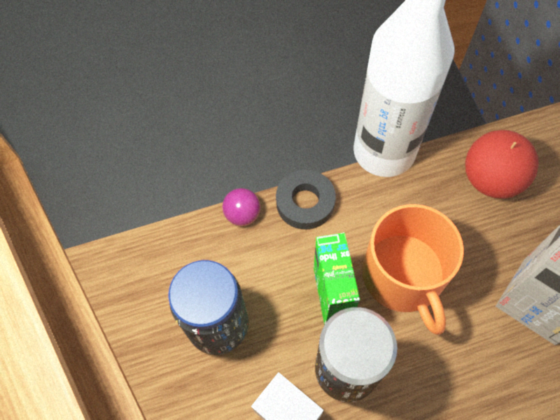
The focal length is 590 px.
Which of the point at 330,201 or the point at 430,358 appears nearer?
the point at 430,358

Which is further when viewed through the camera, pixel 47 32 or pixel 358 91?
pixel 47 32

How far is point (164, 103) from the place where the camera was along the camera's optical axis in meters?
0.75

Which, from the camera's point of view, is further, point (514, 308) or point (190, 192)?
point (190, 192)

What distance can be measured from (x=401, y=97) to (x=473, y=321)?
25.2 cm

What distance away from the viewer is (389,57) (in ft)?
1.74

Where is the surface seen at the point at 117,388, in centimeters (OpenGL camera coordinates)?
(-16.4, -17.9, -59.0)

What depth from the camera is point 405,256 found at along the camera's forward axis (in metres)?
0.65

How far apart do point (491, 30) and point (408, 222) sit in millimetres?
827

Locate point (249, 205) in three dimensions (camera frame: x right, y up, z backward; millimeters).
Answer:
(-33, 5, -646)

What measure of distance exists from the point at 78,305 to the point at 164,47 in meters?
0.36

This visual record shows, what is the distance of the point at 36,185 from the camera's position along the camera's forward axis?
2.319 feet

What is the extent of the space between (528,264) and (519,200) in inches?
4.53

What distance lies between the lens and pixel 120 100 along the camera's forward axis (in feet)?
2.48

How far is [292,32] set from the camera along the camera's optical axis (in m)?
0.80

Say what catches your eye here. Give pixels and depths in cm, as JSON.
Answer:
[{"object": "jar", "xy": [208, 306], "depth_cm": 51.7}, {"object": "can", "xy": [354, 353], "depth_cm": 49.4}, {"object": "box", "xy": [334, 275], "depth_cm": 55.4}]

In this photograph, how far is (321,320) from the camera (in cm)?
63.0

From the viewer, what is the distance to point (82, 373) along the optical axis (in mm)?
597
